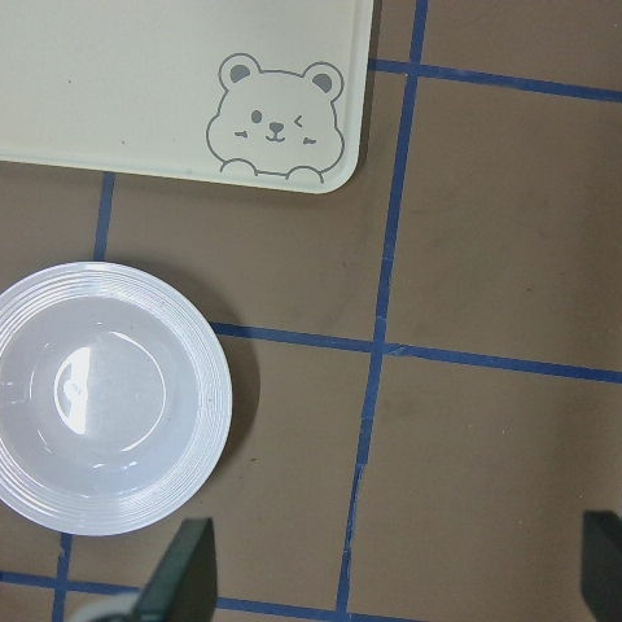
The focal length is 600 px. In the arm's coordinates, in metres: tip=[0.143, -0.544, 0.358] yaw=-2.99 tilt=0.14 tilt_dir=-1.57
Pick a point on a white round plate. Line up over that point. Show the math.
White round plate: pixel (95, 388)
Where the gripper would land: (357, 389)
Error right in the image: about -0.221 m
Error up in the image: about 0.006 m
Image right, in the arm's axes = (cos(yaw), sin(yaw)) = (cos(-2.99), sin(-2.99)) = (-0.989, -0.151)
Image up, in the arm's axes = (-sin(yaw), cos(yaw)) = (0.151, -0.989)
Move = error right * image right + error up * image up = -0.221 * (-0.989, -0.151) + 0.006 * (0.151, -0.989) = (0.219, 0.027) m
New position = tip + move = (0.143, -0.544) + (0.219, 0.027) = (0.362, -0.517) m
Length of the move = sqrt(0.219^2 + 0.027^2) = 0.221 m
Lined up before moving (within 0.02 m)? 0.221 >= 0.02, so no
